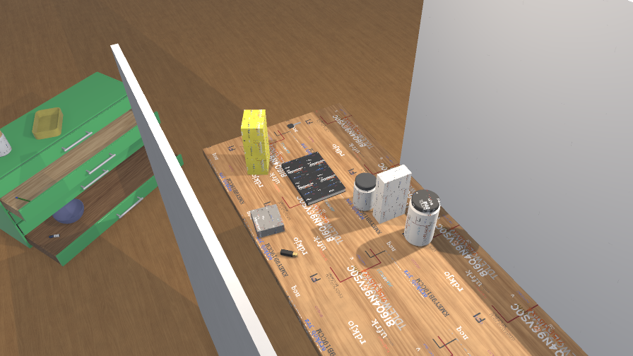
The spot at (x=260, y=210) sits 140 cm from the camera.
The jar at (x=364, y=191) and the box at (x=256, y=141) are 35 cm apart.
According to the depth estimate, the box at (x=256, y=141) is 144 cm from the camera.
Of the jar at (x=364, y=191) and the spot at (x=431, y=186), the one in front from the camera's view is the jar at (x=364, y=191).
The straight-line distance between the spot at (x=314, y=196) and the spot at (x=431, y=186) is 80 cm.
